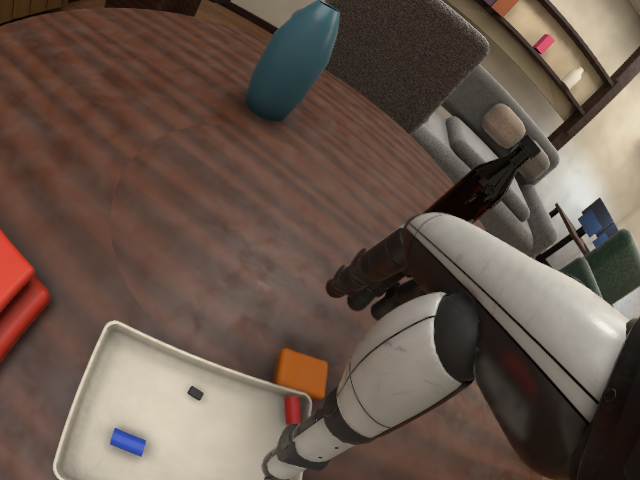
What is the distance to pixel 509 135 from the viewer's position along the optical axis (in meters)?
2.02

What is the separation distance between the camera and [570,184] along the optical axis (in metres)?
3.05

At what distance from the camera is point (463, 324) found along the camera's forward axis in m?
0.09

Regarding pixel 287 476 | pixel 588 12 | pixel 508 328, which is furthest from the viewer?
pixel 588 12

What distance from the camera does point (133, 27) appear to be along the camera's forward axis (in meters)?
0.46

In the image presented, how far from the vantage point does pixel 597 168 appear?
9.109 ft

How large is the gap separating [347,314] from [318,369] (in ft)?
0.30

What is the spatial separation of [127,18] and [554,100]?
3.43 meters

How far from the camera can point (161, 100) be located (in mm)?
387

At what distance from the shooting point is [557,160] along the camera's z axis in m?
2.07

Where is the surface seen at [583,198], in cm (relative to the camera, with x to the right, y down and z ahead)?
(342.2, -53.9, 307.1)

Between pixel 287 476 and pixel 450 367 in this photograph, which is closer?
pixel 450 367

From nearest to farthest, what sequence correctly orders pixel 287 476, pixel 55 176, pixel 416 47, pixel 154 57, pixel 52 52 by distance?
pixel 287 476, pixel 55 176, pixel 52 52, pixel 154 57, pixel 416 47

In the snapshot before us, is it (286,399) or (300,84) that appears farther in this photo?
(300,84)

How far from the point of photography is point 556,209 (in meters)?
2.80

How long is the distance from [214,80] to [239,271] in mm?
376

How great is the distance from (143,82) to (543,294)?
524mm

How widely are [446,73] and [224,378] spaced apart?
94.7 cm

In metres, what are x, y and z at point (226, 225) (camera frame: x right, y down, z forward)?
(-0.102, -0.016, 0.333)

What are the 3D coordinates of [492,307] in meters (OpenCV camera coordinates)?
(0.051, 0.020, 0.083)

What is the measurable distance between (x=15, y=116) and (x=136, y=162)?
18.8cm

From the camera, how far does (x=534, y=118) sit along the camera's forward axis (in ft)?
9.18

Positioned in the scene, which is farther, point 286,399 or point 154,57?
point 154,57
